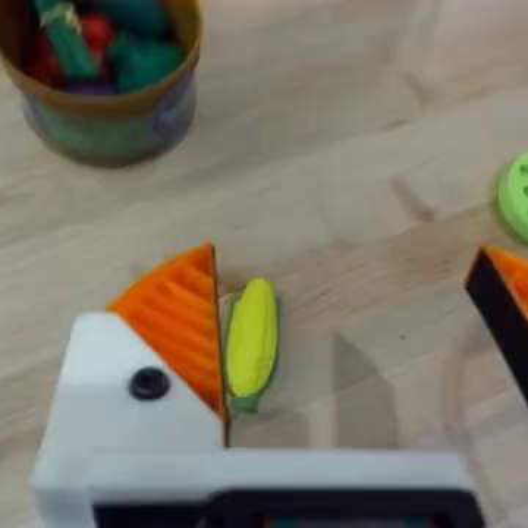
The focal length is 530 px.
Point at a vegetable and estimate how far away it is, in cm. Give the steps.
Pixel: (253, 342)
Endpoints: (244, 410), (259, 278)
Span in pixels = √((259 - 244)² + (410 - 278)²) = 133 px
True span ≈ 9.6 cm
Distance from the camera = focal length · true span / span in pixels = 530 · 9.6 / 133 = 38.3 cm
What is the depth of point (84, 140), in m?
0.40
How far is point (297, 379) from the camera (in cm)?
38.6
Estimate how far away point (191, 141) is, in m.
0.47
